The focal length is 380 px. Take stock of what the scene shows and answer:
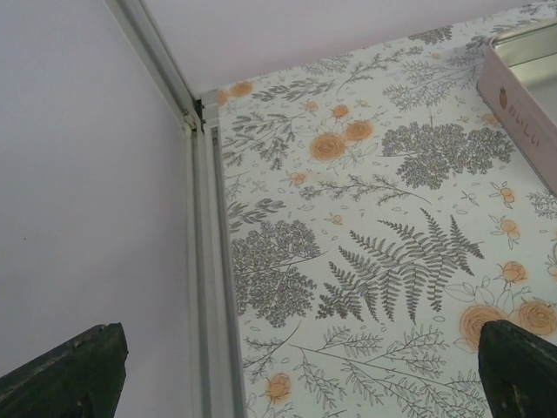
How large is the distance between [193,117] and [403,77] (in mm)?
286

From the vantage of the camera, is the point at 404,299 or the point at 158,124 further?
the point at 158,124

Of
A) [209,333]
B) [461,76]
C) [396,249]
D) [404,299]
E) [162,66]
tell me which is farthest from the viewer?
[162,66]

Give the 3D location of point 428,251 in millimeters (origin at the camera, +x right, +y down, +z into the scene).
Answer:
(136, 38, 336)

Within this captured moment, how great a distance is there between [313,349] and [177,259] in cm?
18.7

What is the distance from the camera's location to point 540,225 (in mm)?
325

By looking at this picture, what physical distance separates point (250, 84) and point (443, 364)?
1.302 ft

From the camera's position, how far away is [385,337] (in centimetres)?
30.7

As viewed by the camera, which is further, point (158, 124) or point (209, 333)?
point (158, 124)

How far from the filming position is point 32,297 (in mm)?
211

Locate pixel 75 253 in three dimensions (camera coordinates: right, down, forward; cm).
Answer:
(-13.6, 3.0, 25.6)

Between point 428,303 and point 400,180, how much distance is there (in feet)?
0.42

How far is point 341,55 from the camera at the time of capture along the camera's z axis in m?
0.50

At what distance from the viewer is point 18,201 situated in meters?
0.22

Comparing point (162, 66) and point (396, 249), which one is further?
point (162, 66)

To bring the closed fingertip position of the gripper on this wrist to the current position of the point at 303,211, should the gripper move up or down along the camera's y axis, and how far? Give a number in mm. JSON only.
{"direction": "up", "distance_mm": 32}

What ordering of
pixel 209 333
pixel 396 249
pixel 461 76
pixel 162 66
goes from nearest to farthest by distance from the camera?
pixel 396 249 → pixel 209 333 → pixel 461 76 → pixel 162 66

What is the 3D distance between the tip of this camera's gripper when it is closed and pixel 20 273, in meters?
0.18

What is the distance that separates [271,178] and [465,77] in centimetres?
25.9

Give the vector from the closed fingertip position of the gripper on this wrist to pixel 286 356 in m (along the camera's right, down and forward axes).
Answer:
(0.002, 0.090, 0.222)

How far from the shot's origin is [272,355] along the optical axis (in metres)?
0.32

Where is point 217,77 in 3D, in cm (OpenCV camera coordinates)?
(-8.4, -18.1, 52.0)

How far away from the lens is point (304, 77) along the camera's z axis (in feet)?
1.61

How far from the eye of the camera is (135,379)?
28.7cm

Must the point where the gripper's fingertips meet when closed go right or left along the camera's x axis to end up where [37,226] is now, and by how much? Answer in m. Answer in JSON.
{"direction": "left", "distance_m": 0.149}

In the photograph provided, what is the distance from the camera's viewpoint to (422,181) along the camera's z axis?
1.225 feet

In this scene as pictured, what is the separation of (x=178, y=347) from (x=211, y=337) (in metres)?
0.03
